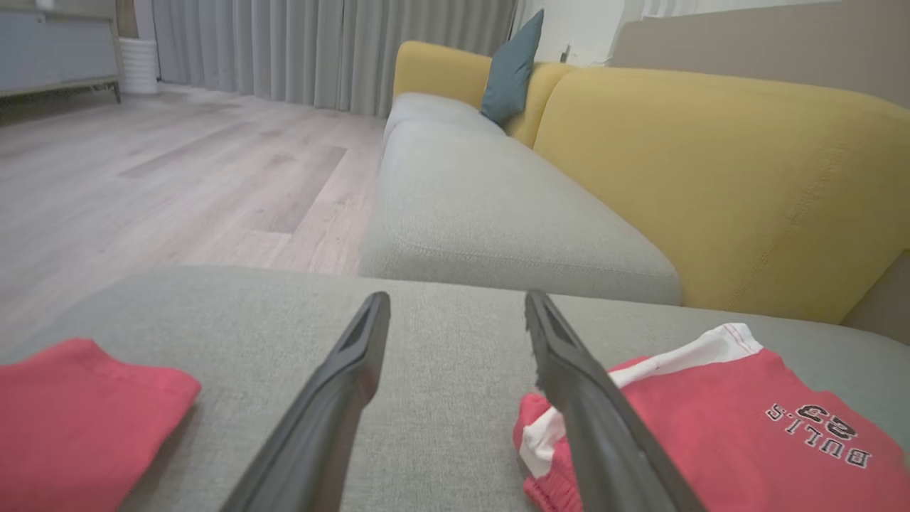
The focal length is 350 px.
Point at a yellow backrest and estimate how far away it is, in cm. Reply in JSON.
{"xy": [750, 168], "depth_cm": 56.9}
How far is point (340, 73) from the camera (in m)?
3.17
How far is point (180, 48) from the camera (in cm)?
288.9
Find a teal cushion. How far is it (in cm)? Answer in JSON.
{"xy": [513, 59], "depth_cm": 166.6}
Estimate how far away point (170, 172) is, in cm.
136.8
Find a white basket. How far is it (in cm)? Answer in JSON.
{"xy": [137, 48], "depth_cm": 221.4}
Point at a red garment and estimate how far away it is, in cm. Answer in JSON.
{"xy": [93, 407], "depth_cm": 14.9}
